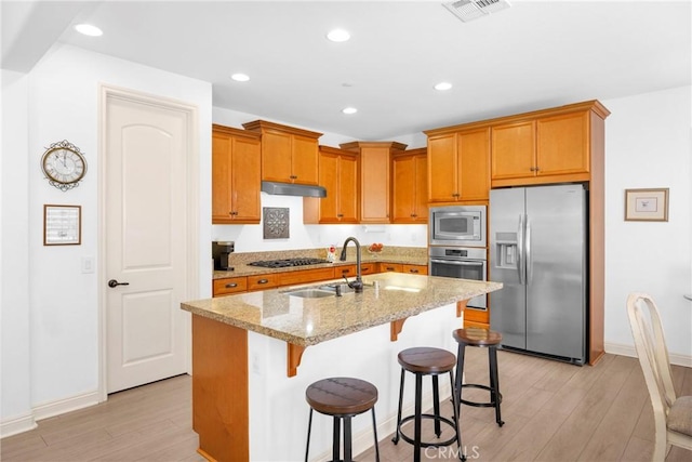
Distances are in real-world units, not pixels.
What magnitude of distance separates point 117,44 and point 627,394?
472 centimetres

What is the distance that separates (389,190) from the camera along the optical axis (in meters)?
5.90

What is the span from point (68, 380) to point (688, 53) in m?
5.24

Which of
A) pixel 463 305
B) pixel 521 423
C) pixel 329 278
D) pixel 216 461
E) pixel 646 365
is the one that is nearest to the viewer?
pixel 646 365

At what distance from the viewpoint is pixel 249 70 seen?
352cm

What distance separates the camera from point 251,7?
8.19ft

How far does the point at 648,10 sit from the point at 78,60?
3855mm

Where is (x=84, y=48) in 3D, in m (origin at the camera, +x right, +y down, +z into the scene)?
(-1.93, -1.35, 3.05)

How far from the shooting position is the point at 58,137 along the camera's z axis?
2.95 meters

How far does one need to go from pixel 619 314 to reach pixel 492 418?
2373 mm

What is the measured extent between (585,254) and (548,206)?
22.6 inches

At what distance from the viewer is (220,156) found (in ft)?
13.9

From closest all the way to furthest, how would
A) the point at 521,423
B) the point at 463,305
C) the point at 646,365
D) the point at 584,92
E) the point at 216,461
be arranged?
the point at 646,365, the point at 216,461, the point at 521,423, the point at 463,305, the point at 584,92

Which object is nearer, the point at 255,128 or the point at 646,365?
the point at 646,365

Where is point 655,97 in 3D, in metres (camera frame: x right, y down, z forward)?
(3.07, -1.32, 4.09)

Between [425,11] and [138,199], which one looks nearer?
[425,11]

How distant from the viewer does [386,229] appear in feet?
21.1

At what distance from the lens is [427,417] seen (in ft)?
8.22

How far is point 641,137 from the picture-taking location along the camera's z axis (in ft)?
13.7

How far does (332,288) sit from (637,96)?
3.74 meters

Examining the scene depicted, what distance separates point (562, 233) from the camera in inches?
159

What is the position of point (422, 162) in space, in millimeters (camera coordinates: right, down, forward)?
(1038, -927, 5625)

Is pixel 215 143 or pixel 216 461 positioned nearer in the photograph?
pixel 216 461
